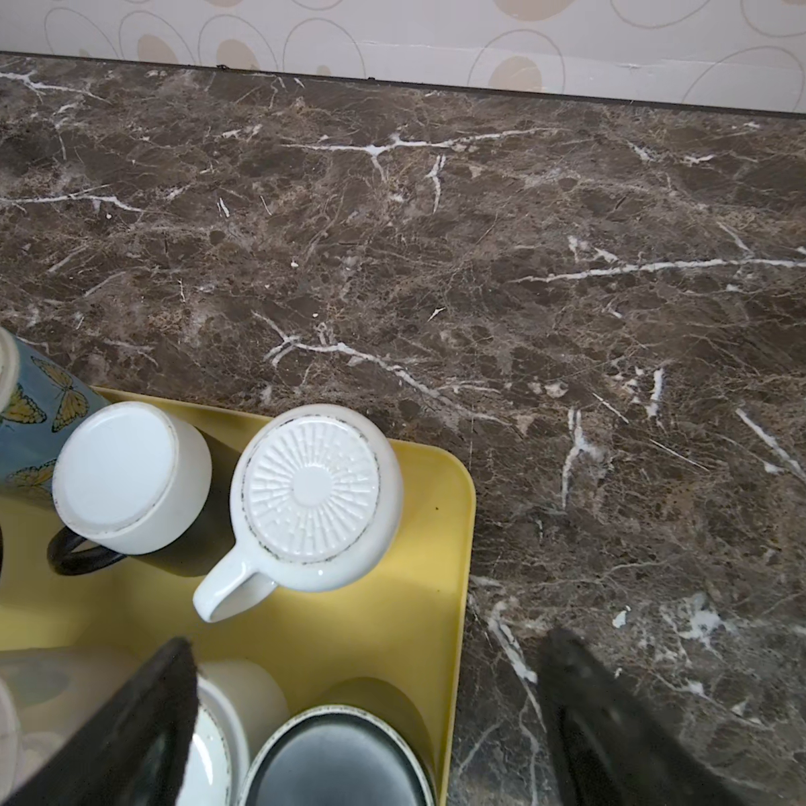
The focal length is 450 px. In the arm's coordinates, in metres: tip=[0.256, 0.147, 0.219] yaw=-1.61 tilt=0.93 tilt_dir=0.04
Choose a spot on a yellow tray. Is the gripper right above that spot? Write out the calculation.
Yellow tray: at (385, 628)
Going straight down, the gripper lands at: (401, 641)
Gap right in the picture ≈ -0.009 m
Gap up in the picture ≈ 0.007 m
Picture right, in the arm's axes = (cos(yaw), sin(yaw)) = (cos(-1.61), sin(-1.61)) = (-0.039, -0.999)
Picture up, in the arm's axes = (-sin(yaw), cos(yaw)) = (0.999, -0.039)
Move = gap right · picture right + gap up · picture up = -0.009 · (-0.039, -0.999) + 0.007 · (0.999, -0.039) = (0.007, 0.009) m
Target = tip + move = (0.256, 0.147) + (0.007, 0.009) = (0.263, 0.156) m
Length of the move = √(0.007² + 0.009²) = 0.011 m
Lined up (within 0.02 m)? 0.011 < 0.02, so yes
